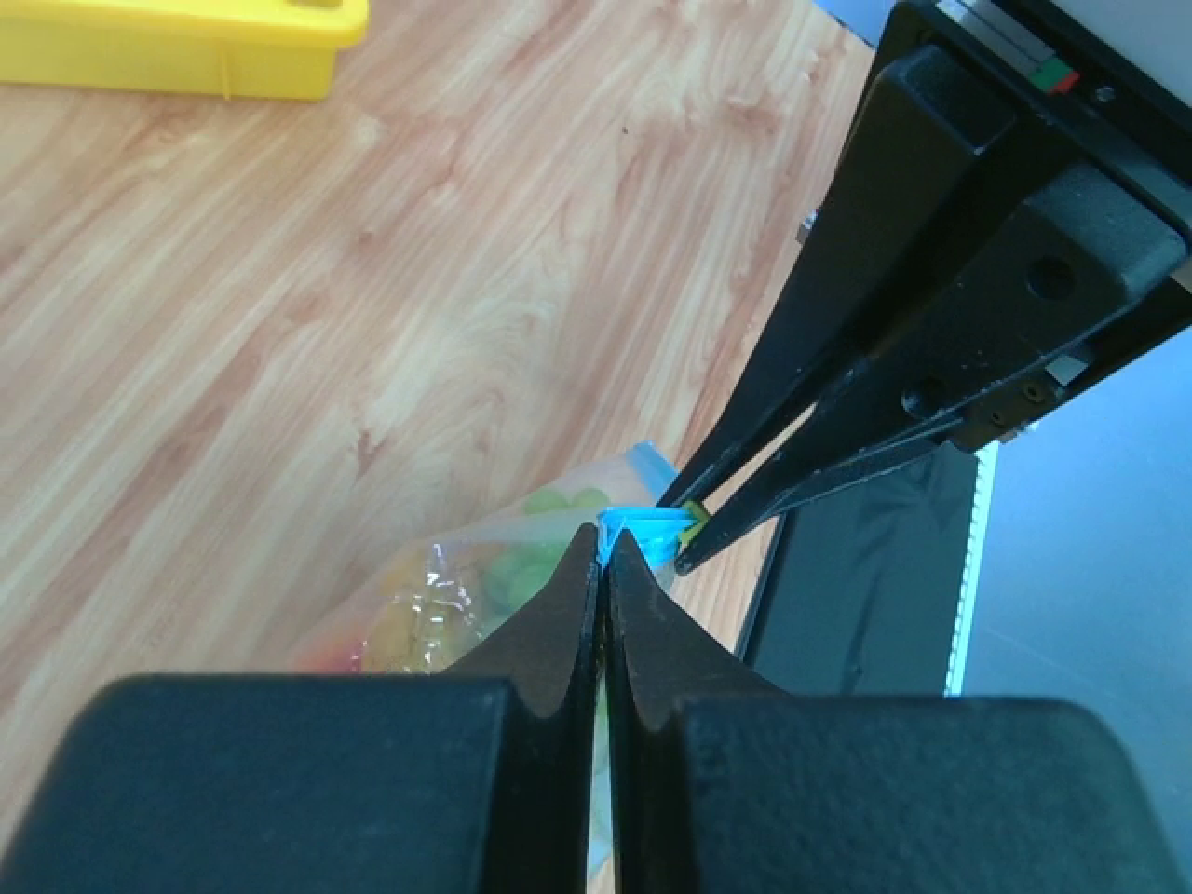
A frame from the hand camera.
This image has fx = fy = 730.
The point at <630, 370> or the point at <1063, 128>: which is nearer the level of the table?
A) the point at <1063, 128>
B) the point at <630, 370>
B
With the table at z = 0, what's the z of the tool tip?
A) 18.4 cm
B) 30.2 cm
A
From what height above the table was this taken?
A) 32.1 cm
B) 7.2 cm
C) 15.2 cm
A
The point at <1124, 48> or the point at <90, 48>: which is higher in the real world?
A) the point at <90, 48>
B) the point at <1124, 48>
B
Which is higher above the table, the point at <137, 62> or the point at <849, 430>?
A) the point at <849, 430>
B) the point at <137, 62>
A
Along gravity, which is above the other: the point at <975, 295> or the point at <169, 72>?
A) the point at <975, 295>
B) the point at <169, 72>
A
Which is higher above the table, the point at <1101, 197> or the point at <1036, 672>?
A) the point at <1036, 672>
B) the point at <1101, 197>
B
